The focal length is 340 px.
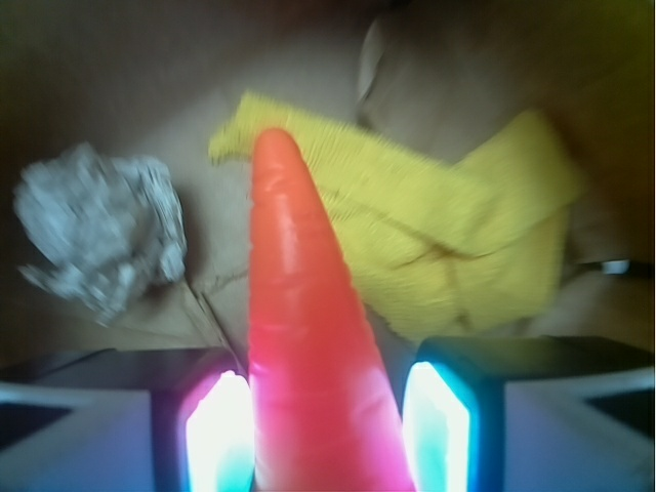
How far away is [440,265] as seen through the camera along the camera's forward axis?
0.140m

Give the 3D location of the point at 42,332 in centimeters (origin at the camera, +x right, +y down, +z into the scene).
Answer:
(-11.7, 3.6, 13.9)

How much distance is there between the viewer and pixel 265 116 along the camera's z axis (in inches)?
5.44

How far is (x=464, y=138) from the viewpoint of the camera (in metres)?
0.154

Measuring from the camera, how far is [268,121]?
0.138 m

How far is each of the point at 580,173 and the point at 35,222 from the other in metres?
0.210

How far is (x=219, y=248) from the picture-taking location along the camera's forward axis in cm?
14.8

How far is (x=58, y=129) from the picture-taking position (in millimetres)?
130

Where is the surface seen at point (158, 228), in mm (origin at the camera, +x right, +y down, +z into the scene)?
(-54, -8, 118)

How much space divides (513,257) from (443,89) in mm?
84

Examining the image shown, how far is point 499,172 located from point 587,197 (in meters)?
0.044

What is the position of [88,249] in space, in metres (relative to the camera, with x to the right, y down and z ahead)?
(-0.067, 0.000, 0.099)

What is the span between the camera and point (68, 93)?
0.411 ft

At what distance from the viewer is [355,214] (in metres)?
0.147

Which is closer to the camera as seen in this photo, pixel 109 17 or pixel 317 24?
pixel 109 17

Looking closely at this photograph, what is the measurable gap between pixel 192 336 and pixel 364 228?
0.285 feet

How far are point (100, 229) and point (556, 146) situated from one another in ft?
0.599

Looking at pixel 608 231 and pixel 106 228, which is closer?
pixel 106 228

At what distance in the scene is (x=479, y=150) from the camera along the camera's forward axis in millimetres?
151

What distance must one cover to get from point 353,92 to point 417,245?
7.7cm

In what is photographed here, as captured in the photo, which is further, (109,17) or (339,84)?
(339,84)
